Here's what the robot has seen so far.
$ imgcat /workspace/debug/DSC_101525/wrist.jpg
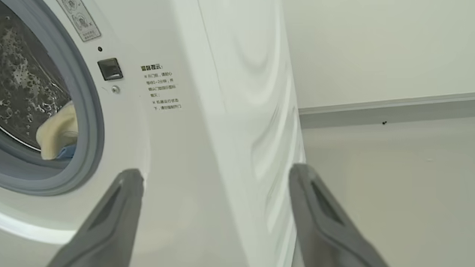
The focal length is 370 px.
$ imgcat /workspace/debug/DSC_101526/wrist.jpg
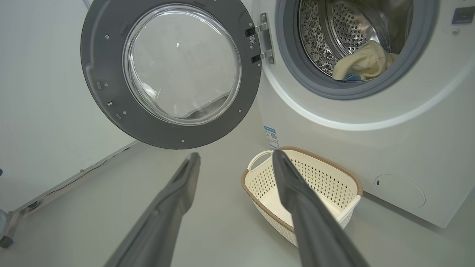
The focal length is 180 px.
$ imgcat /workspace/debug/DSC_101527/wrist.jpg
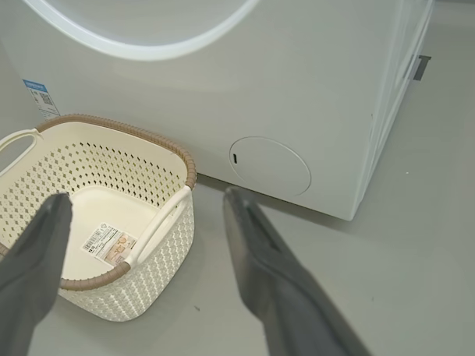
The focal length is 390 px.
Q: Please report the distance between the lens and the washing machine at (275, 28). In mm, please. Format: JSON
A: {"answer_mm": 393}
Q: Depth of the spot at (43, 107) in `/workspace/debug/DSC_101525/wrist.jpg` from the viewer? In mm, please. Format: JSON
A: {"answer_mm": 605}
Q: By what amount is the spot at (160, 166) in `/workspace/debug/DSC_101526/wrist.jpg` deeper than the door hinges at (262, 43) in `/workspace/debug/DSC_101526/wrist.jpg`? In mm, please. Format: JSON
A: {"answer_mm": 521}
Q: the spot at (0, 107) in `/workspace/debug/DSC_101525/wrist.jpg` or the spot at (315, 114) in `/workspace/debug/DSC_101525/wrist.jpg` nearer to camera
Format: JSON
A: {"answer": "spot at (0, 107) in `/workspace/debug/DSC_101525/wrist.jpg`"}
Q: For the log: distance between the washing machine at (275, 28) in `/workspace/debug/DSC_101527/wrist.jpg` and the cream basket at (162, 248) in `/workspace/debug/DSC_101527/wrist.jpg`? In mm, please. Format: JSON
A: {"answer_mm": 265}
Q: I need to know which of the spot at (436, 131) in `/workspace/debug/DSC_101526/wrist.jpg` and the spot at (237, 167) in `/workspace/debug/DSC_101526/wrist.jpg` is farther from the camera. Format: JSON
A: {"answer": "spot at (237, 167) in `/workspace/debug/DSC_101526/wrist.jpg`"}
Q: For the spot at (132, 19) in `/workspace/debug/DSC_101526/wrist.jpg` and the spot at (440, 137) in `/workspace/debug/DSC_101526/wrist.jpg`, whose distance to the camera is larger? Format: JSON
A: {"answer": "spot at (132, 19) in `/workspace/debug/DSC_101526/wrist.jpg`"}
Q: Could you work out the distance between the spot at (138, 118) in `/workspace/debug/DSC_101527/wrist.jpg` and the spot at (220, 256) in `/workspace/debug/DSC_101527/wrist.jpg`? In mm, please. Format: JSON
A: {"answer_mm": 249}
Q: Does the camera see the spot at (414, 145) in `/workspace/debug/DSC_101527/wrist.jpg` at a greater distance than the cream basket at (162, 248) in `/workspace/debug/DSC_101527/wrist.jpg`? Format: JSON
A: {"answer": true}
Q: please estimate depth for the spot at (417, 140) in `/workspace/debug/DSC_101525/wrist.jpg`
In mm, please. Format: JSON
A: {"answer_mm": 1005}
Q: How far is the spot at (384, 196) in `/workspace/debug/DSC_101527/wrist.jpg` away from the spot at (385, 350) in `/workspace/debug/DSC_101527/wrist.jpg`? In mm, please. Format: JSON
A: {"answer_mm": 236}
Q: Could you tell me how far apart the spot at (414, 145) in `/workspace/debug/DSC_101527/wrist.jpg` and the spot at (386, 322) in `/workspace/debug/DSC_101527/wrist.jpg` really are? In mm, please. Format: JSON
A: {"answer_mm": 323}
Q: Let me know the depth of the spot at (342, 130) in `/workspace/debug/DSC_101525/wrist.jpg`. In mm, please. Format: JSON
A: {"answer_mm": 1136}
